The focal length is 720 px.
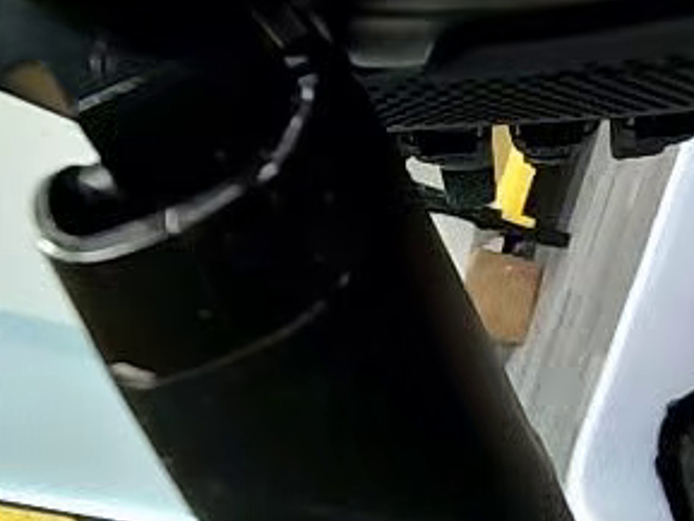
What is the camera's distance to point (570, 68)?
0.227 feet

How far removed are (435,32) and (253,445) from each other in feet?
0.12

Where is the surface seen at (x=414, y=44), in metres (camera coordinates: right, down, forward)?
(0.006, -0.018, 0.063)

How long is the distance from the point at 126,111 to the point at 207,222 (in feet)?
0.03

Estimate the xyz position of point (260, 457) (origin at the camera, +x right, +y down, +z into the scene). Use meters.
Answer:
(-0.007, 0.017, 0.064)

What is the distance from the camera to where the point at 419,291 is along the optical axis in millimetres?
64

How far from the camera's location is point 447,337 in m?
0.07

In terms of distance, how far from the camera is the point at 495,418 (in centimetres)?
6.8

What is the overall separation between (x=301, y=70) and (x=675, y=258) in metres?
0.55

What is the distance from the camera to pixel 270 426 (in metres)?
0.06

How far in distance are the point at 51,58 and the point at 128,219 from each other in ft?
0.04

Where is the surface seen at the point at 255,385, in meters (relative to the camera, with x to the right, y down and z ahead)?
(-0.007, 0.010, 0.062)

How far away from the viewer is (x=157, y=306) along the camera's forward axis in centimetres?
6.0

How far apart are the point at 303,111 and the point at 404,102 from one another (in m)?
0.03

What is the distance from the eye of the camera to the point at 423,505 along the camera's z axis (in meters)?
0.07

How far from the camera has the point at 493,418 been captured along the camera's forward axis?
0.07m

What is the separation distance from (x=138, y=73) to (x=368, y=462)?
0.120 feet

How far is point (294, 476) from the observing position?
64mm
